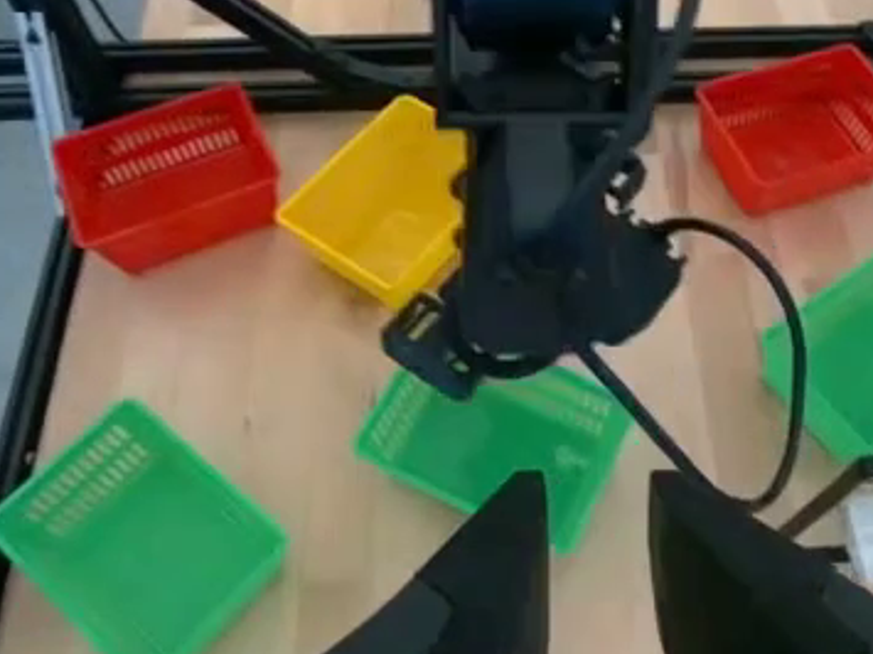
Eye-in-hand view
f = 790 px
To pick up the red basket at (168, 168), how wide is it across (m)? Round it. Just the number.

0.16

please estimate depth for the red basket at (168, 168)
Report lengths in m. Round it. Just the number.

0.66

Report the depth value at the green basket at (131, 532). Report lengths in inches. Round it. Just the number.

21

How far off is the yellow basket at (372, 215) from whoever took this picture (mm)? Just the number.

644

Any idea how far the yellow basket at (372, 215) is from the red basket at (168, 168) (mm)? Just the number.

179

